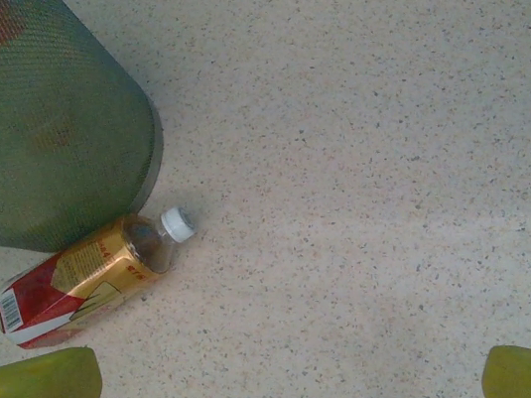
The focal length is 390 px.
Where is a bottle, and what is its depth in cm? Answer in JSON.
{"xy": [48, 303], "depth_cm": 32.2}
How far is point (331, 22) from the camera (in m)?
0.393
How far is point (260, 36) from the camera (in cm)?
41.0
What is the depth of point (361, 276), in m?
0.330
